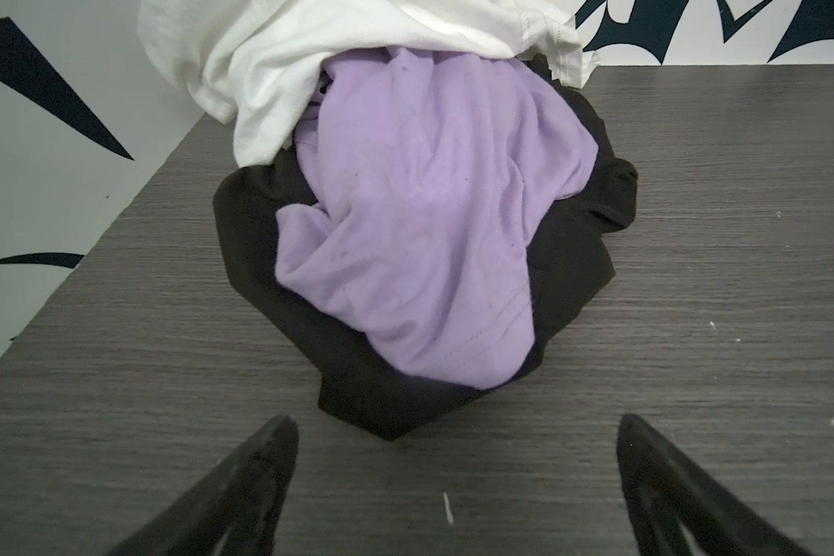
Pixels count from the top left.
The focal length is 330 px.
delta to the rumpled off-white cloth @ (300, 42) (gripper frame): 8.1 centimeters left, 10.1 centimeters up and 15.0 centimeters forward.
